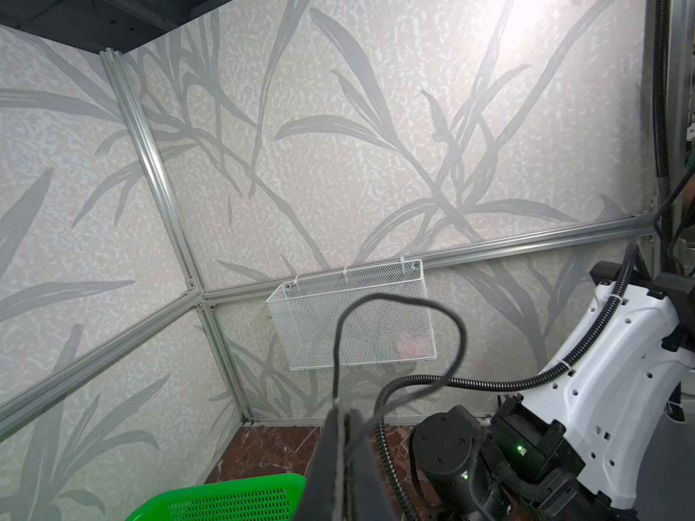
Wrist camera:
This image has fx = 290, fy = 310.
Q1. I'm checking: the spot at [117, 183] further than 100 centimetres from the camera?
A1. nope

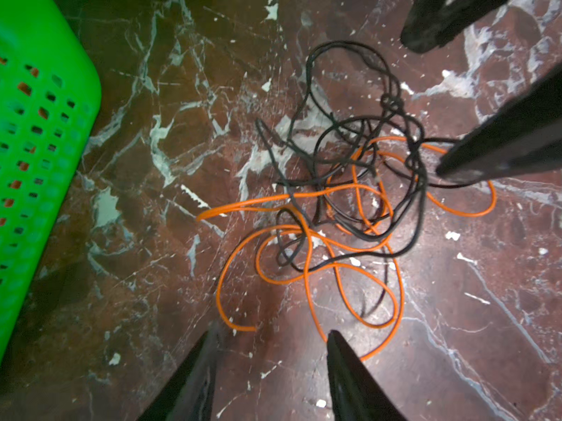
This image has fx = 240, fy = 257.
Q2. I'm checking: the spot at [390, 118] further than 30 centimetres from the camera?
A2. nope

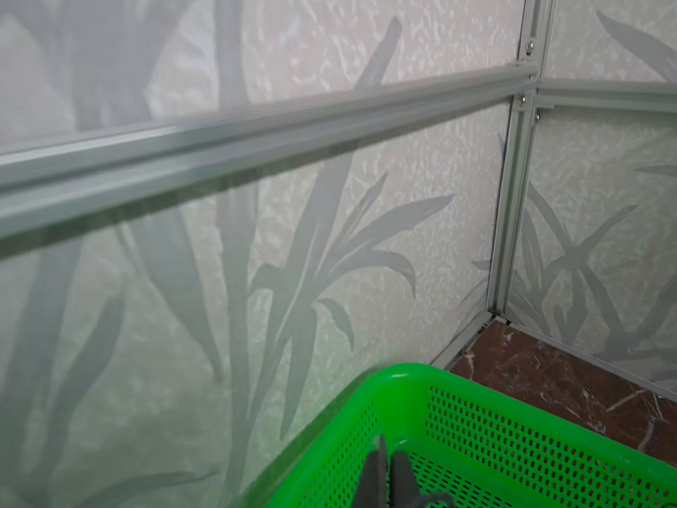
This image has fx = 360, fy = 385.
Q3. I'm checking: the spot at [642, 283] further than 20 centimetres from the camera?
A3. yep

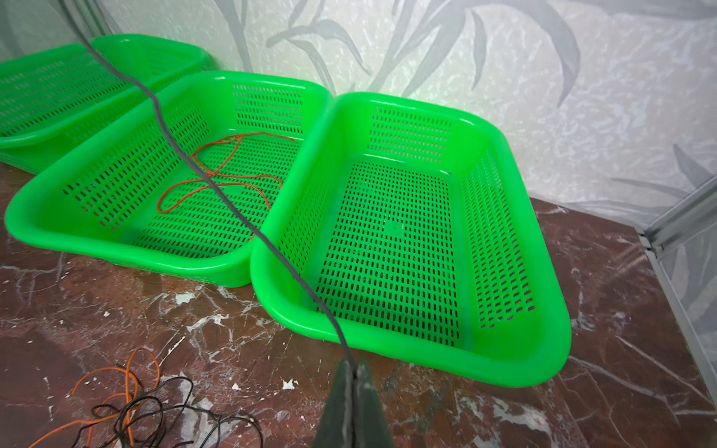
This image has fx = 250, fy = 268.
Q4. I'm checking: the spot at [627, 42] further than 15 centimetres from the camera?
A4. yep

